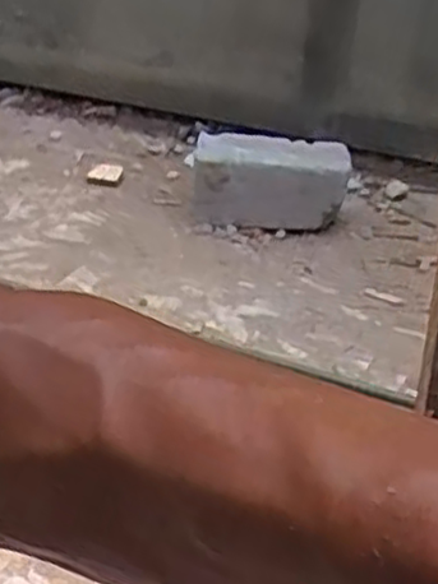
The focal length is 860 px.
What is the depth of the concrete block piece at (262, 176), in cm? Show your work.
Endpoints: (193, 176), (347, 190)
Actual size ≈ 22.1 cm
Apparent size = √((347 − 193)² + (190 − 176)²) = 155 px
Depth = focal length × actual size / apparent size = 860 × 22.1 / 155 = 122.6 cm
